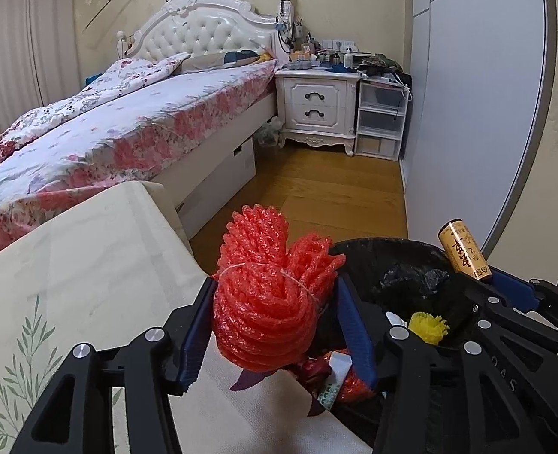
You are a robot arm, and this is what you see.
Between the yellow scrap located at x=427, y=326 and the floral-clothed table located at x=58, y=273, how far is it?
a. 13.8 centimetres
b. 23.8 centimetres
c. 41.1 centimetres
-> c
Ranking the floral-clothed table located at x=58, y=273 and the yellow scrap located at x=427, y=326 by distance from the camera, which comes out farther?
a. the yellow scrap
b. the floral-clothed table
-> a
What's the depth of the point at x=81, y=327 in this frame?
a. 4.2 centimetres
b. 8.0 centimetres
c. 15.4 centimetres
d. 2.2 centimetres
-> c
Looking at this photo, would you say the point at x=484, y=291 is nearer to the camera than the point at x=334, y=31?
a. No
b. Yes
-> b
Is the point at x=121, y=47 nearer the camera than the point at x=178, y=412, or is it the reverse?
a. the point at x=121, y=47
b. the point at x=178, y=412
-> b
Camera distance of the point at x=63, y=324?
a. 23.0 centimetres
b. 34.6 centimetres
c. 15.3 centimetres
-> c
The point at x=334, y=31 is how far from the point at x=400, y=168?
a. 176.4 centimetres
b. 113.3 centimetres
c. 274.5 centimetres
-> b
